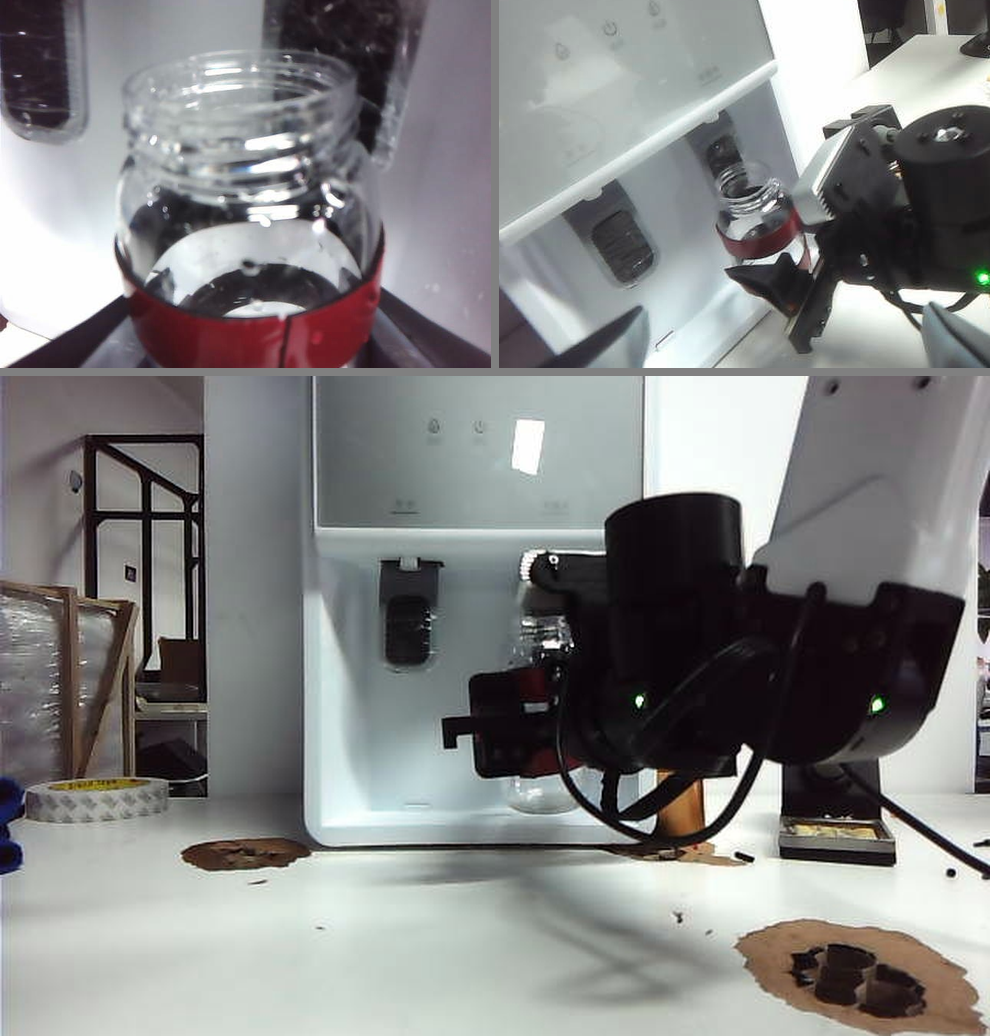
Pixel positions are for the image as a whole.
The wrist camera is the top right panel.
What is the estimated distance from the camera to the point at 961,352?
84mm

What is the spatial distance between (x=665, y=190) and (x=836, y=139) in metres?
0.161

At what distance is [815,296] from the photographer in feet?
1.077

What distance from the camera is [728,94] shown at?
1.183ft

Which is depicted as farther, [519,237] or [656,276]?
[656,276]

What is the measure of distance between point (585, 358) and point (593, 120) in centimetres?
24.5

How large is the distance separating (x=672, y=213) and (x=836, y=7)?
484 mm

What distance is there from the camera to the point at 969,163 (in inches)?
9.31

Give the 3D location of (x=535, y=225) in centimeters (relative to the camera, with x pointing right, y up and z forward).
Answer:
(-12.1, -2.4, 30.0)

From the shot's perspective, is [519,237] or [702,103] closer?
[519,237]

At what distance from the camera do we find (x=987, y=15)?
2.323 ft

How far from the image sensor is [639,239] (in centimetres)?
36.5

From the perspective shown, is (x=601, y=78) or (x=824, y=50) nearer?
(x=601, y=78)

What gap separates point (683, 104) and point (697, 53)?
0.118 ft

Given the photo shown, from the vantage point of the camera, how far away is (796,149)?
445 mm

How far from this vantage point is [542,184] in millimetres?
299

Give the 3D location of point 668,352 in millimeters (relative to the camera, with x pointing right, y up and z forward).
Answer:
(-67, -151, 448)

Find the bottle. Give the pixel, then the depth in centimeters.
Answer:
(756,215), 36.8 centimeters
